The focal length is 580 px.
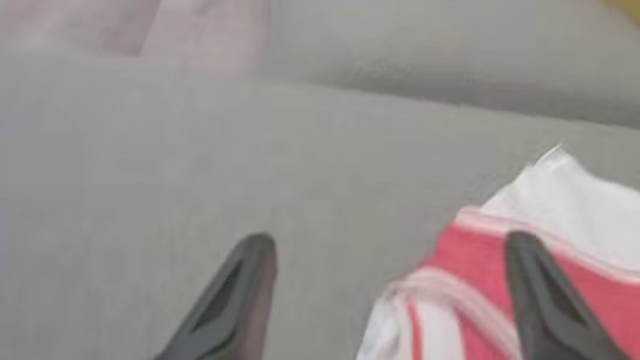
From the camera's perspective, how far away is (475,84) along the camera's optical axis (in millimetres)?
593

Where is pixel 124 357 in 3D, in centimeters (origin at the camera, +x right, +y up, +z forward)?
(-6.4, -5.9, 19.6)

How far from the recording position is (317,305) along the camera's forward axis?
22.6 centimetres

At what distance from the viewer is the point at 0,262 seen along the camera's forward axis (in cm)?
22.3

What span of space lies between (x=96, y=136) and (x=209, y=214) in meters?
0.084

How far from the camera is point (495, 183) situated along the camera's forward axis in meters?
0.323

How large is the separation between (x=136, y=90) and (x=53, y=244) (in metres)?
0.142

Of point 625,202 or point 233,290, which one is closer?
point 233,290

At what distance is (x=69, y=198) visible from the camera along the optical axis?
257mm

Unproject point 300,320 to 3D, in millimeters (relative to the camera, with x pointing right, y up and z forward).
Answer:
(-7, -53, 218)

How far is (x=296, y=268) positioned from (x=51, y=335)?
0.300 ft

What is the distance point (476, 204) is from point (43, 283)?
203 millimetres

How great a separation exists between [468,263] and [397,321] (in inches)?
1.97

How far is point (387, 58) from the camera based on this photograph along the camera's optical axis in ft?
1.935

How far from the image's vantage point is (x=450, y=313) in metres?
0.197

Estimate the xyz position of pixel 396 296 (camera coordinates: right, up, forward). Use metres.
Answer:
(0.029, -0.044, 0.216)

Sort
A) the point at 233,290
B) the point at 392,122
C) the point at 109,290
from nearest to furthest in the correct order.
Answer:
the point at 233,290
the point at 109,290
the point at 392,122

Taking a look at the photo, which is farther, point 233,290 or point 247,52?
point 247,52

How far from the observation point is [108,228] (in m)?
0.245

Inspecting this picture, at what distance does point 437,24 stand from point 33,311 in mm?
536

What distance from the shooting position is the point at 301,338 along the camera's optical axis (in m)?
0.211

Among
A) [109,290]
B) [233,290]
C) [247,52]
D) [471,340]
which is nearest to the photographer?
[233,290]

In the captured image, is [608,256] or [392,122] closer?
[608,256]
